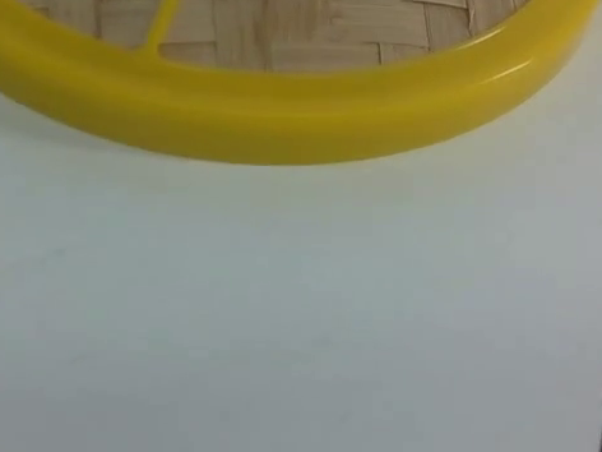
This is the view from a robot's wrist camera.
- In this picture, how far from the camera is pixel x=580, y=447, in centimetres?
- 24.6 cm
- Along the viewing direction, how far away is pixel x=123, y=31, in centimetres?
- 28.2 cm
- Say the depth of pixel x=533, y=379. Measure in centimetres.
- 25.6 cm
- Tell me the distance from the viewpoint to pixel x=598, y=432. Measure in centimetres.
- 24.9 cm
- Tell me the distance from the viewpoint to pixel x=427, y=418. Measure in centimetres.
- 24.6 cm
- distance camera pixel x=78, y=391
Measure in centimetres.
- 23.9 cm
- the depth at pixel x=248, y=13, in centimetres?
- 28.9 cm
